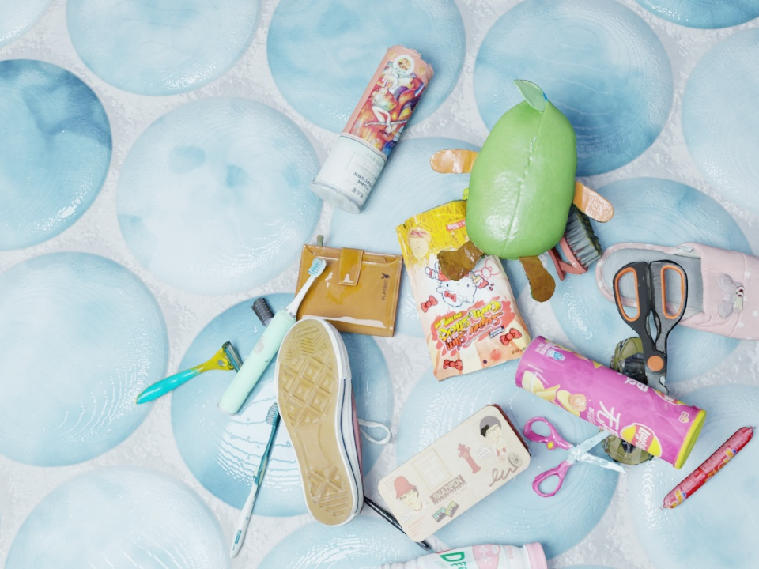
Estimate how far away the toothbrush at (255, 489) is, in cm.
88.2
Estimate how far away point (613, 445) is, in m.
0.866
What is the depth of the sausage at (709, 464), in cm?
88.2
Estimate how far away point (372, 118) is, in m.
0.900
